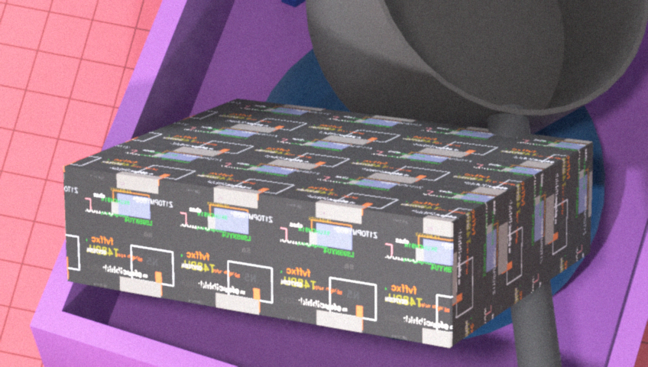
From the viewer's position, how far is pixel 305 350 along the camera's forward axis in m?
1.26

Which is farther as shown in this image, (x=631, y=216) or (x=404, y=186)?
(x=631, y=216)

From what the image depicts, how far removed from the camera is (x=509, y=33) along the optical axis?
4.260ft

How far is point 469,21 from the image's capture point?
4.233 feet

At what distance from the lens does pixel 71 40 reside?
4.413ft

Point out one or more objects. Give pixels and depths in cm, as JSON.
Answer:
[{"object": "box", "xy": [331, 218], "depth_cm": 105.0}]

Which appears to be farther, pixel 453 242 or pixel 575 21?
pixel 575 21

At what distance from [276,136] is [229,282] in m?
0.12

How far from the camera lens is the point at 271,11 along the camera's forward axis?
1.35 metres

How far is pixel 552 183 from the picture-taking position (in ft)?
3.67

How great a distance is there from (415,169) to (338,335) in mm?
185

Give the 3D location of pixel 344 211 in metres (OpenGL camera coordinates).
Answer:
(0.009, -0.013, -1.046)

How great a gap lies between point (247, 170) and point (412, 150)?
92 mm

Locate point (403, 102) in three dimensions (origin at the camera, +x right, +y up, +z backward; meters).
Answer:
(0.043, 0.044, -1.206)

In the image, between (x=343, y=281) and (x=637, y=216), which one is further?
(x=637, y=216)

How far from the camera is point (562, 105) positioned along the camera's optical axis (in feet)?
4.13

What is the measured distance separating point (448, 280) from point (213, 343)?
10.60 inches

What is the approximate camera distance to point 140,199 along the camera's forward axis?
43.37 inches
